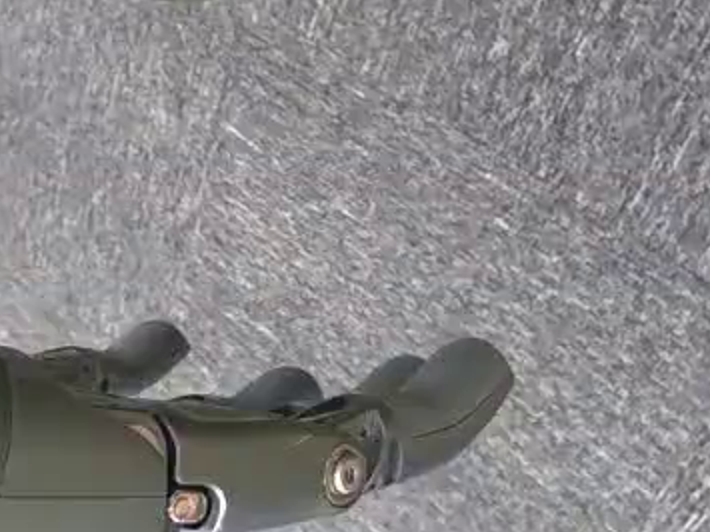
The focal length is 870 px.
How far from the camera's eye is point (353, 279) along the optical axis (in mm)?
804

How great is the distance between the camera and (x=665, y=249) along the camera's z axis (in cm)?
62.9

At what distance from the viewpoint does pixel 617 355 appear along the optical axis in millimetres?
677

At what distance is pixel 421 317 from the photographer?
77.5 centimetres

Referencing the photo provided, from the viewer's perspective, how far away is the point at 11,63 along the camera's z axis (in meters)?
0.984

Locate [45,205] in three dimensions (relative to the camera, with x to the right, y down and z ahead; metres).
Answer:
(-0.389, -0.076, 1.049)

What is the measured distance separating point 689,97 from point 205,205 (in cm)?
48.0

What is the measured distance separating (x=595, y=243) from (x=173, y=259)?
47.4 centimetres

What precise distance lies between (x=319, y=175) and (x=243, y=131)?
94 millimetres

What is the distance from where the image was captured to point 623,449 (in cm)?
70.2

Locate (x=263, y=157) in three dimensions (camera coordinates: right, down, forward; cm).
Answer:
(-8.9, -10.4, 81.7)

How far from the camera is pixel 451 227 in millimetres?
723

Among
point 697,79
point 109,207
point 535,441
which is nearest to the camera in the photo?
point 697,79

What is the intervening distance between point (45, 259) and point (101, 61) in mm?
316

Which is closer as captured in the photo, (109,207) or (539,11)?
(539,11)

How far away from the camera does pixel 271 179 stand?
82.0cm

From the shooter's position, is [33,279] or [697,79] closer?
[697,79]

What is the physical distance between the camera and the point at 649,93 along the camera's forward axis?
1.959ft

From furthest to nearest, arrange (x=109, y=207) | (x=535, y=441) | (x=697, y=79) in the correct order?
(x=109, y=207) > (x=535, y=441) > (x=697, y=79)

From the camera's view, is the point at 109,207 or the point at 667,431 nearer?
the point at 667,431

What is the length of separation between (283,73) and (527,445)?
15.14 inches

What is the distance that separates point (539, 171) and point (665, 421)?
0.683ft

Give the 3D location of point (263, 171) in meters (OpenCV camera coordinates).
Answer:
(-0.090, -0.092, 0.823)
